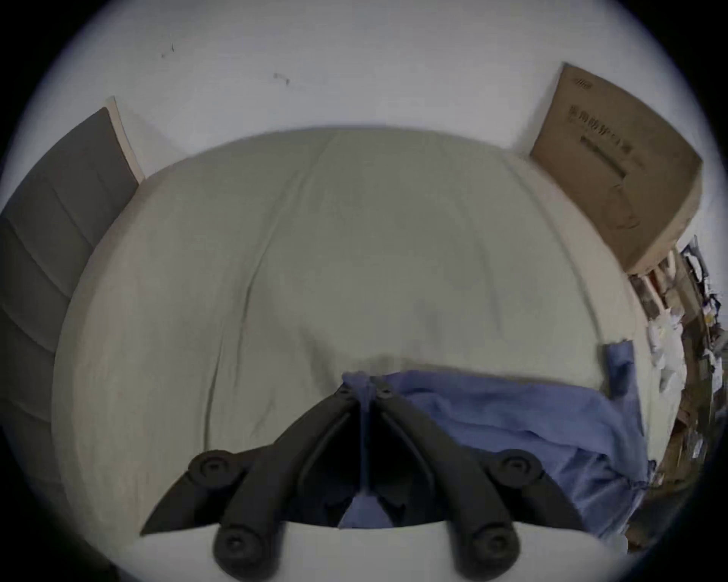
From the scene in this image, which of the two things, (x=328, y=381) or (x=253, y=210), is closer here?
(x=328, y=381)

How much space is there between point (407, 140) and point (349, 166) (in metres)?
0.229

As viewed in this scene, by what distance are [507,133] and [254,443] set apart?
3.429ft

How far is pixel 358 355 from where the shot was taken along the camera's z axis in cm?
18.8

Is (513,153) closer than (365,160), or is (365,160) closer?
(365,160)

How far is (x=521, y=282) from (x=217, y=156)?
0.713 m

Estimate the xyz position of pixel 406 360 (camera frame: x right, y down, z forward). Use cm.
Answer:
(3.8, 6.2, 18.7)

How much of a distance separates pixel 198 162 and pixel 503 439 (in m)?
0.814

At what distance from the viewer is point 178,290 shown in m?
0.207

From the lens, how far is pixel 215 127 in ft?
1.416

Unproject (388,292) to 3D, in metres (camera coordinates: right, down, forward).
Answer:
(0.025, 0.001, 0.222)

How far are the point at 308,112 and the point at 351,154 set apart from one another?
0.299 metres

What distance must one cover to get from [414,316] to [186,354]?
0.244 meters

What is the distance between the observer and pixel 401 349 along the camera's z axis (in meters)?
0.192

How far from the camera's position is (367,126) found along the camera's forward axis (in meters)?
0.503

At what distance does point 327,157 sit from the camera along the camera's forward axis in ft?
1.225

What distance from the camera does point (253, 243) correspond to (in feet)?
0.811

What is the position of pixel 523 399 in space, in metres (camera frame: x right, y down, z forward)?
(0.162, 0.109, 0.163)

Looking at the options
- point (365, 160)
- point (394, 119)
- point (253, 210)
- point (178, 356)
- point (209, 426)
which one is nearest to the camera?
point (209, 426)

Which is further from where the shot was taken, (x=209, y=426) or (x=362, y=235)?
(x=362, y=235)

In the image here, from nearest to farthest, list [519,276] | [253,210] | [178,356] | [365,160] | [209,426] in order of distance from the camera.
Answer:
[209,426] → [178,356] → [519,276] → [253,210] → [365,160]

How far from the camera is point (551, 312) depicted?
22.1 centimetres

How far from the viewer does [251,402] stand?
158mm
